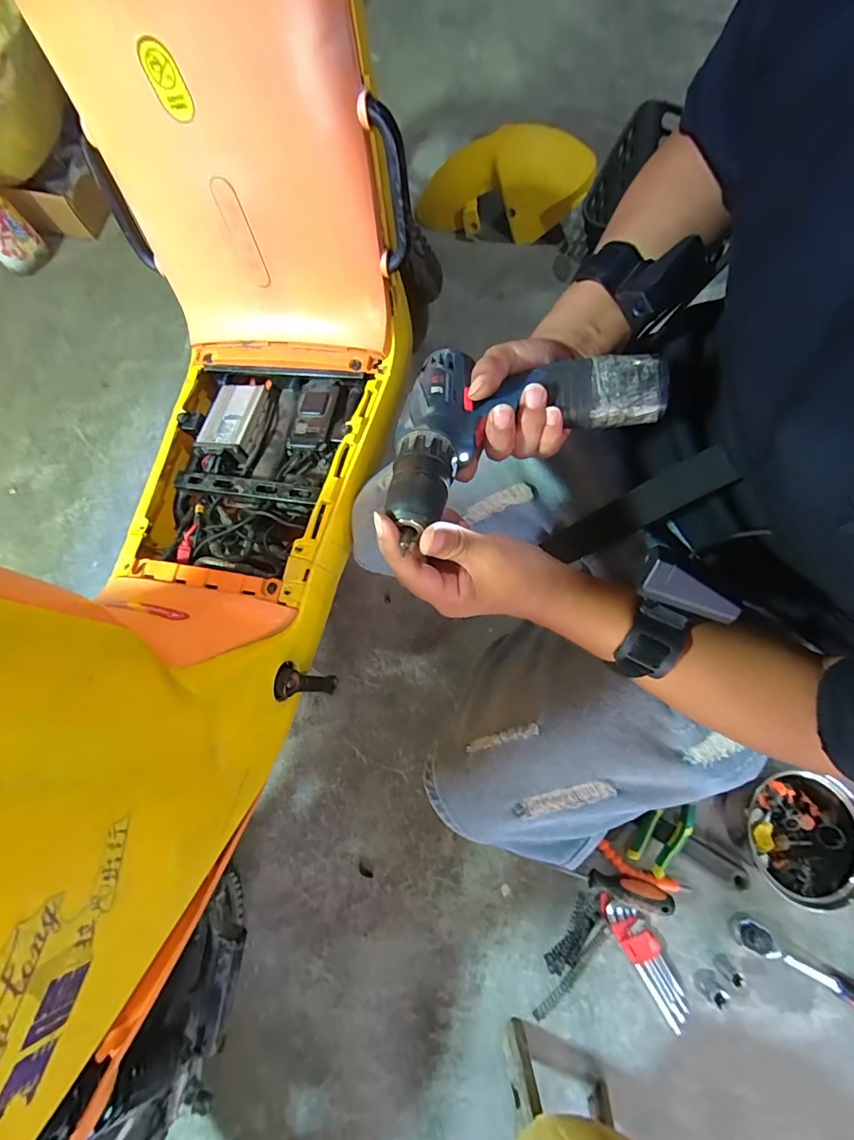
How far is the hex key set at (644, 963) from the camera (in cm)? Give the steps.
Opposite edges: (602, 892), (685, 1026)
True size: about 21.9 cm
Size in the image = sqrt((685 - 602)^2 + (1026 - 892)^2) = 158 px
Focal length: about 450 px
Distance = focal length * true size / size in the image = 450 * 21.9 / 158 = 62.4 cm
